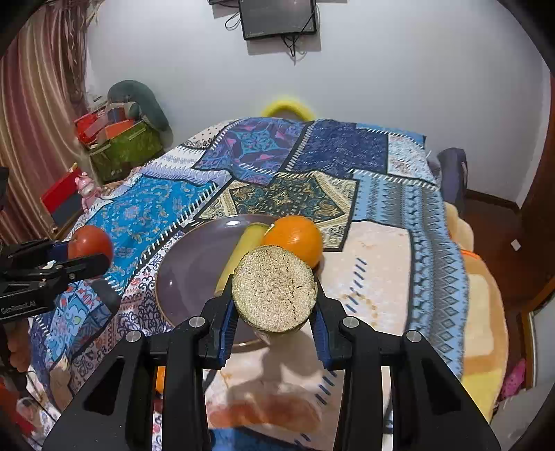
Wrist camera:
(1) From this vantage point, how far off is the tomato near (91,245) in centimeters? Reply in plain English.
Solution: Roughly 13 centimeters.
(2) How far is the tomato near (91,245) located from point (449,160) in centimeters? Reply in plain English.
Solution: ~146 centimeters
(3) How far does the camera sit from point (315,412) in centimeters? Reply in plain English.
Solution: Somewhere near 13 centimeters.
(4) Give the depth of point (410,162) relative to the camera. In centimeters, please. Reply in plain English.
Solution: Around 36 centimeters.
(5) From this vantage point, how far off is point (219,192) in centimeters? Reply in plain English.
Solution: Estimated at 39 centimeters.
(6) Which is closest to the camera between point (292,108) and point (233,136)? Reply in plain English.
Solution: Point (233,136) is nearer.
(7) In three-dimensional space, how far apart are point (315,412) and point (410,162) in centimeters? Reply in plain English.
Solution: Around 45 centimeters, point to point.
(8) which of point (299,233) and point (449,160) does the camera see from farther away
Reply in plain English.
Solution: Point (449,160) is the more distant one.
